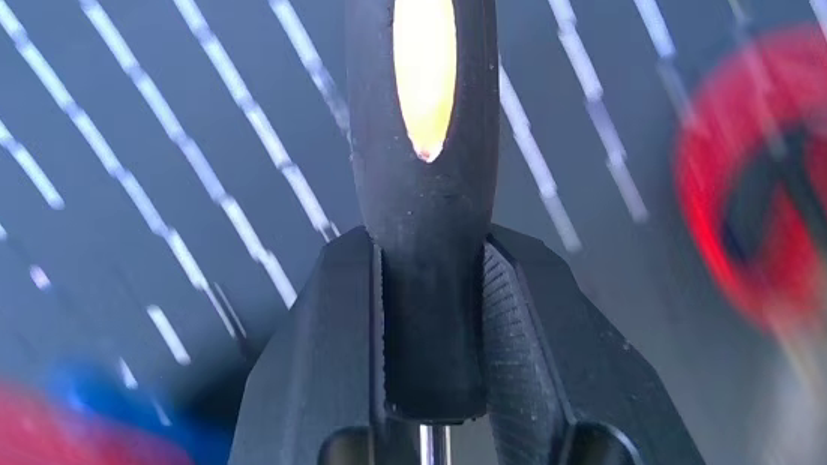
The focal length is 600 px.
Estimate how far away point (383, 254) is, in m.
0.083
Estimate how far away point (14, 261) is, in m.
0.172
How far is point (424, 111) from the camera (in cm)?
7.9
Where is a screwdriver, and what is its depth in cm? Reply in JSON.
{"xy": [422, 125], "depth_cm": 7.9}
